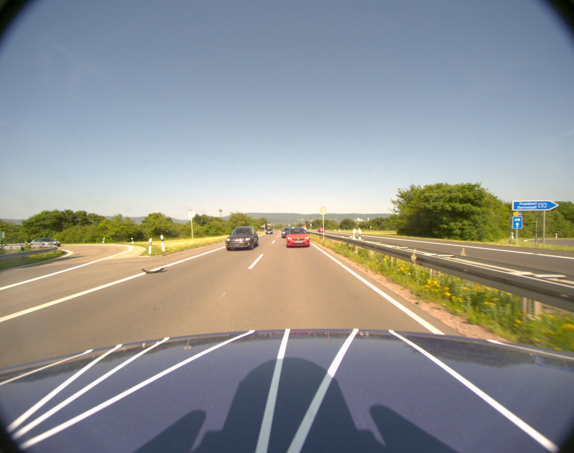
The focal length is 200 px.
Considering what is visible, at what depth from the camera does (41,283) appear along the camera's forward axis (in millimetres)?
7143

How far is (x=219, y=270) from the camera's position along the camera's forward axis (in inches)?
318

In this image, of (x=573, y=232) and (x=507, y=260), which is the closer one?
(x=507, y=260)

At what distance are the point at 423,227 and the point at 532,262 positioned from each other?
22785mm

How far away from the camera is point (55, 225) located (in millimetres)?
55690

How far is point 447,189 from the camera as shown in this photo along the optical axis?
24.5 m

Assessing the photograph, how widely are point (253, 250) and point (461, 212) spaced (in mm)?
24088

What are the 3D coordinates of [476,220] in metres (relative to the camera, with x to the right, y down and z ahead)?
(20.26, -0.85, 21.66)

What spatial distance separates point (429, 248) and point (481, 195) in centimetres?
1298

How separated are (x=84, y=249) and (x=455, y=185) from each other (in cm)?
5152

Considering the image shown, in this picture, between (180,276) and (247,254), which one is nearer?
(180,276)

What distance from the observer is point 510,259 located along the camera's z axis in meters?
9.91

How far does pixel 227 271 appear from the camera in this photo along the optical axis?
26.1 ft

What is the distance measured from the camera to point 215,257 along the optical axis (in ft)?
38.2

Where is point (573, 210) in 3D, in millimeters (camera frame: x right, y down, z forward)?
(68288, -4373, 48281)

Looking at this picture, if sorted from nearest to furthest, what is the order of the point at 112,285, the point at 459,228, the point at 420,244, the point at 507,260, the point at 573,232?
1. the point at 112,285
2. the point at 507,260
3. the point at 420,244
4. the point at 459,228
5. the point at 573,232

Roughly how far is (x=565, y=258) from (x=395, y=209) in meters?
36.9

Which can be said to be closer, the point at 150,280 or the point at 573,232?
the point at 150,280

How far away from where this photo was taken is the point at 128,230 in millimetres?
46404

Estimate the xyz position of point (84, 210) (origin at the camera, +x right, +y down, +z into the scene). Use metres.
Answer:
(-60.26, -5.33, 59.67)

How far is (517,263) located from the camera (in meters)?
8.90

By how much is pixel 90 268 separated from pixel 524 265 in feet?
65.6

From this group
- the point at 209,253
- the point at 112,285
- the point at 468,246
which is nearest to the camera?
the point at 112,285
